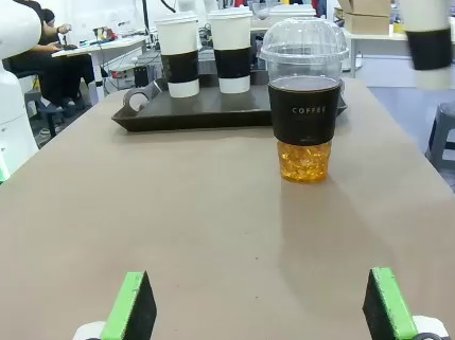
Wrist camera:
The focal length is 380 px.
width (the cup at [177, 30]): 7.2 centimetres.
the cup at [177, 30] distance to camera: 68.7 centimetres.
